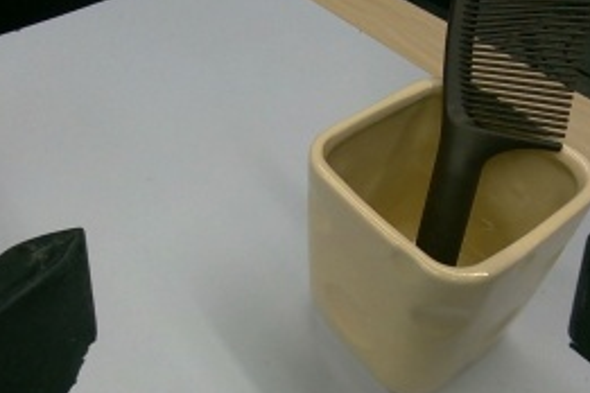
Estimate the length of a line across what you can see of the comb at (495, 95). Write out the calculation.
Real size: about 4.5 cm
Opposite edges: (443, 82), (567, 115)
Size in pixels = sqrt((567 - 443)^2 + (115 - 82)^2) = 128 px
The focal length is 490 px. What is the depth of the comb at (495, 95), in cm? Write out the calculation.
Depth = focal length * real size / size in pixels = 490 * 4.5 / 128 = 17.2 cm
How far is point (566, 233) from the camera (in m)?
0.168
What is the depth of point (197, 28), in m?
0.443
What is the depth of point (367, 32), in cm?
45.8
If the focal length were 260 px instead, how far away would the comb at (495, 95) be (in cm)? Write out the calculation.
Depth = focal length * real size / size in pixels = 260 * 4.5 / 128 = 9.1 cm
